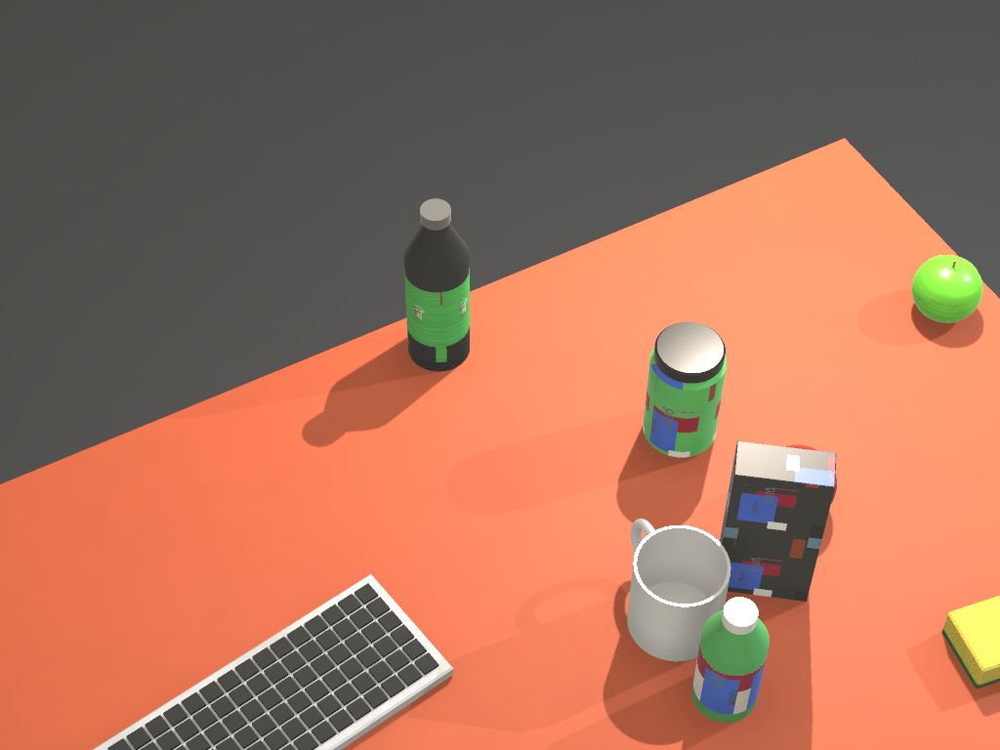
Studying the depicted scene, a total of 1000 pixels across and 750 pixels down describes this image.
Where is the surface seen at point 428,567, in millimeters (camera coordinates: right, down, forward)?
(-69, 185, 1805)

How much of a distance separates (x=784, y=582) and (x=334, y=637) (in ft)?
1.387

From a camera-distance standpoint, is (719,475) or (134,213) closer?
(719,475)

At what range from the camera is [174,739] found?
166.8cm

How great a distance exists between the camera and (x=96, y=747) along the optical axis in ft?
5.471

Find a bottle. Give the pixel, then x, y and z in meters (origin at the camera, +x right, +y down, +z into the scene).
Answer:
(730, 662), at (0.199, 0.248, 1.626)

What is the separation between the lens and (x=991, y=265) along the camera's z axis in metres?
2.978

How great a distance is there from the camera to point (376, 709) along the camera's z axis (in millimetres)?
1692

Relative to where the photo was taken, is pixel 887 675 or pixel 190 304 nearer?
pixel 887 675

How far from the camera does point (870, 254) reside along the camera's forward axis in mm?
2069

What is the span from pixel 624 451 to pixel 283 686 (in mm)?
426

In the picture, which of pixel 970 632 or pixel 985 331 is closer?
pixel 970 632

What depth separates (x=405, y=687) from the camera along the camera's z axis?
5.598 ft

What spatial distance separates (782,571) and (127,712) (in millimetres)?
614

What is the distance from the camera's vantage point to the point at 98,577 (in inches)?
70.66

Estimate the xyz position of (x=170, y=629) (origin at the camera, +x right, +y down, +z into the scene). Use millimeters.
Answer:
(-308, 238, 1759)

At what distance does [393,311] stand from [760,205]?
3.014ft

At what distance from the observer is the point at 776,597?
178.5 cm
